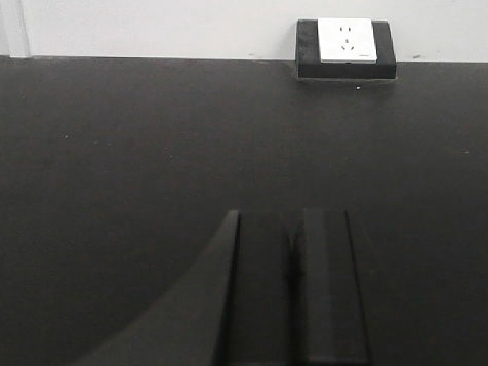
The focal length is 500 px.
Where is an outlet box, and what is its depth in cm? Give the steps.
Location: (347, 39)
Edge pixels: (319, 40), (374, 40)
Span in pixels = 374 - 319 = 55 px
Physical span ≈ 8.4 cm
Depth = focal length × physical span / span in pixels = 500 × 8.4 / 55 = 76.4 cm
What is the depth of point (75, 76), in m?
0.721
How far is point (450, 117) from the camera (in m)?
0.631
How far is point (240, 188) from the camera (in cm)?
46.5
